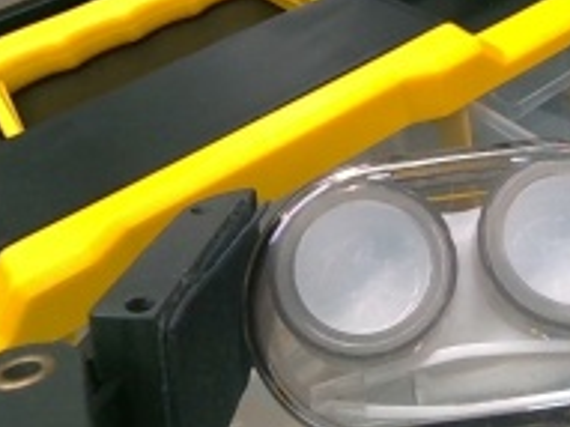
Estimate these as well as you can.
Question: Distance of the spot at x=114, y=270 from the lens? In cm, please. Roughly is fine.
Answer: 15 centimeters.

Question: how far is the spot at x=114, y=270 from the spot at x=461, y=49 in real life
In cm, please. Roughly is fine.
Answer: 10 centimeters.

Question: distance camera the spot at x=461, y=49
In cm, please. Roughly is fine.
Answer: 17 centimeters.

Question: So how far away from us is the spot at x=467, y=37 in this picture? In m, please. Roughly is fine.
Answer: 0.17 meters.

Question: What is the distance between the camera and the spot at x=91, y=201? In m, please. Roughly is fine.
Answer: 0.16 meters.

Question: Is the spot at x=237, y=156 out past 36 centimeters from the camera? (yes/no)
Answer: No.

